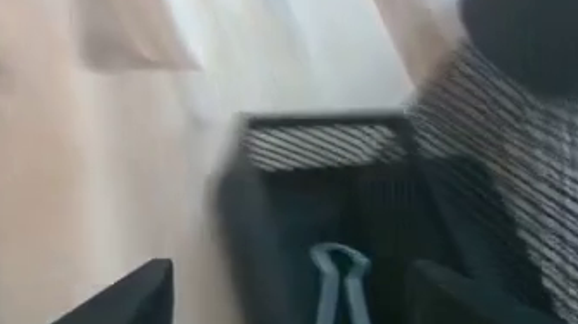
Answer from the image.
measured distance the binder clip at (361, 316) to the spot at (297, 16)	13.1 centimeters
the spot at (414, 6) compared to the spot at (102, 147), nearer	The spot at (102, 147)
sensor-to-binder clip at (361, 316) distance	16.4 centimeters
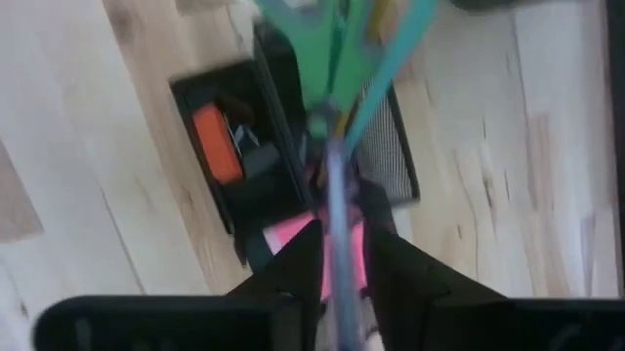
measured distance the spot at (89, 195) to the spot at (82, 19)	11.6 centimeters
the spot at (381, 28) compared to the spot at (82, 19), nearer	The spot at (381, 28)
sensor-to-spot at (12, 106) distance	20.1 centimeters
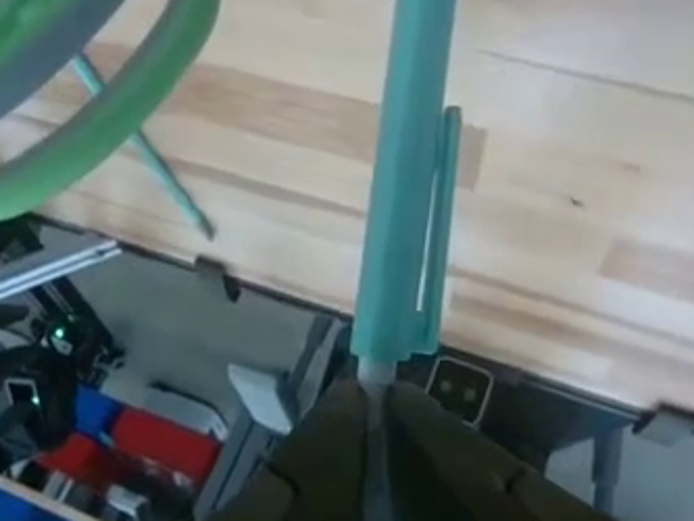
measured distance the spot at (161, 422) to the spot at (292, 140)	287.4 centimeters
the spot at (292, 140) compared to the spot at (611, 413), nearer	The spot at (292, 140)
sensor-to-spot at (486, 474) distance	7.3 centimeters
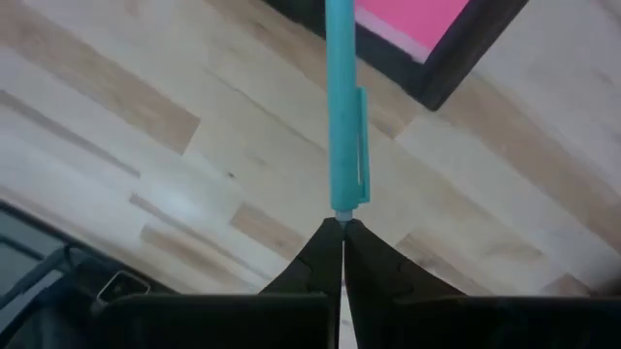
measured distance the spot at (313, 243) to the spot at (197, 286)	36.0 centimeters
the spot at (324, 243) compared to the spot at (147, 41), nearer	The spot at (324, 243)
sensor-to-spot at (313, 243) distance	8.4 centimeters
